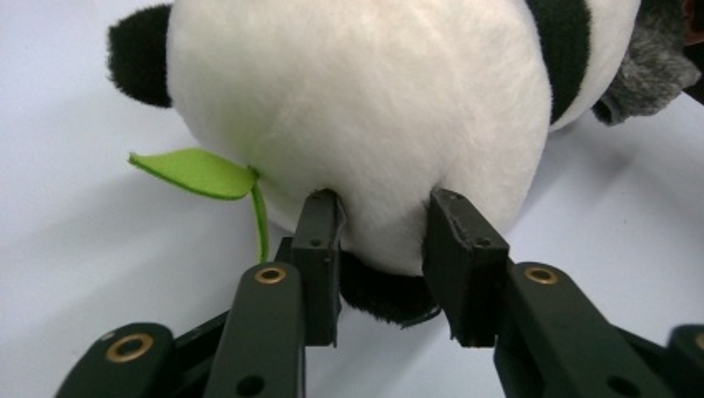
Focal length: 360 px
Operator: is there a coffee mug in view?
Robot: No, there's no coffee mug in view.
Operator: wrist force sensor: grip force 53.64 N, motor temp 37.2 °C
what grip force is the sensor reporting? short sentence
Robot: The grip force reads 53.64 N.
Operator: In terms of depth, which comes first from the camera: the point at (444,357) or the point at (492,340)?
Robot: The point at (492,340)
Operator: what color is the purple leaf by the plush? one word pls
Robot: Green.
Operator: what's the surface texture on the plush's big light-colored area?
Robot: It's soft and fuzzy, like short-pile plush fabric.
